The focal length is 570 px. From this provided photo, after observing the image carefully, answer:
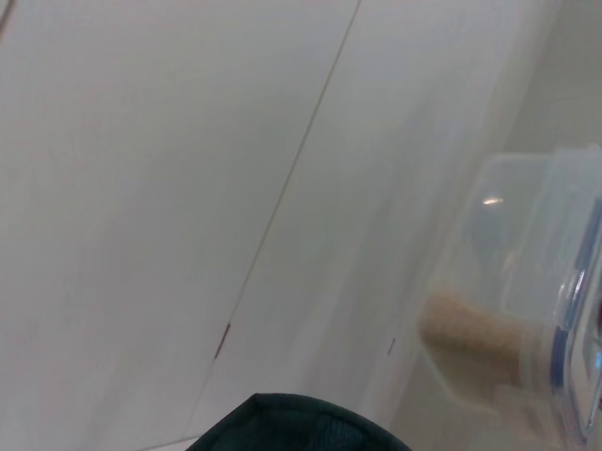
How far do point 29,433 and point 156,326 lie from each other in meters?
0.14

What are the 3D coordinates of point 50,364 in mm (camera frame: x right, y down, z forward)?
(-186, 104, 440)

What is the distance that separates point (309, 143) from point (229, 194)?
0.482ft

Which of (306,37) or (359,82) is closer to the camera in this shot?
(306,37)

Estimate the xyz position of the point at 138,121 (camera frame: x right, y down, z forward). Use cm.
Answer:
(-11.7, -8.0, 43.2)

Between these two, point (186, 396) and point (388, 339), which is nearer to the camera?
point (186, 396)

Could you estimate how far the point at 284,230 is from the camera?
68.5 cm

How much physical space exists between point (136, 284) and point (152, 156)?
0.11 m

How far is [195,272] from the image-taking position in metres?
0.56

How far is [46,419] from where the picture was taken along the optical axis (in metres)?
0.46

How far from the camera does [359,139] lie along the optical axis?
0.78 metres

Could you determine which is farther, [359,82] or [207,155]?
[359,82]

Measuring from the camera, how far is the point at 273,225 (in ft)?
2.16

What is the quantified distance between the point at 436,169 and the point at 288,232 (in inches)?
21.12

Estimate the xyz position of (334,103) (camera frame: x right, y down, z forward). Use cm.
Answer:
(4.7, -14.9, 68.5)

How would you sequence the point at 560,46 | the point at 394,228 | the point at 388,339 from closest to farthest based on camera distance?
the point at 394,228 < the point at 388,339 < the point at 560,46

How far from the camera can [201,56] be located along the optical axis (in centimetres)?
46.7

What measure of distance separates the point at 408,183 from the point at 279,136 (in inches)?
18.13

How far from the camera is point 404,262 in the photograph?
3.809 ft

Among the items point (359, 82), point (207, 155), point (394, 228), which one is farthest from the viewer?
point (394, 228)

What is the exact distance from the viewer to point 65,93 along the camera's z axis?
37.2 centimetres

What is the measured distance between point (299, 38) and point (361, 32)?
0.14 metres

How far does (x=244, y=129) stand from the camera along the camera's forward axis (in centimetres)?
54.9
